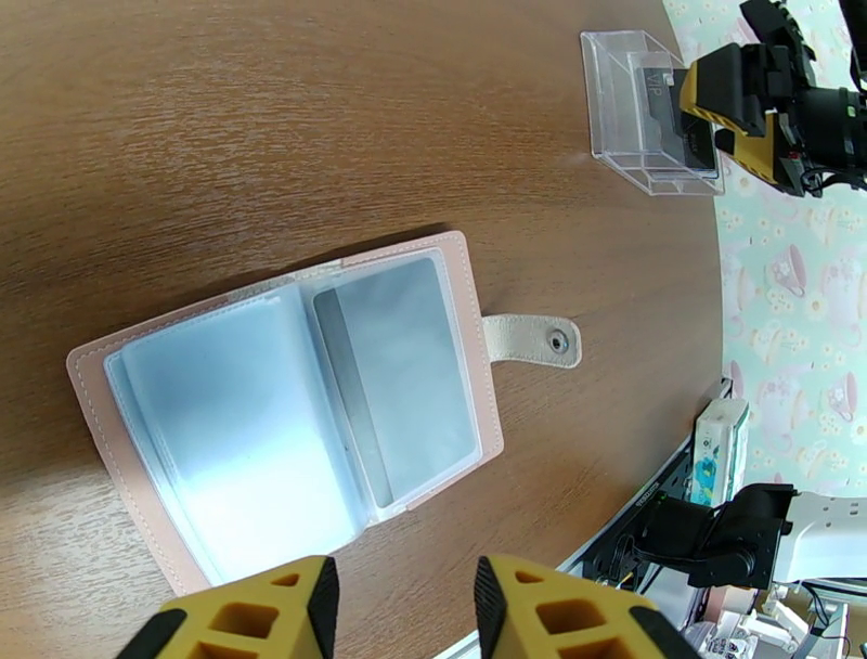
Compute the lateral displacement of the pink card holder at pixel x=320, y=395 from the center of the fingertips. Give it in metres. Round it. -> left 0.03 metres
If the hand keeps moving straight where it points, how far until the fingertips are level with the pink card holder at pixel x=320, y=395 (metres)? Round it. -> 0.07 metres
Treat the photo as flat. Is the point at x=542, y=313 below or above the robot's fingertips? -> above
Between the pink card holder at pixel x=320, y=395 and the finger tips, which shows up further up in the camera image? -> the pink card holder at pixel x=320, y=395
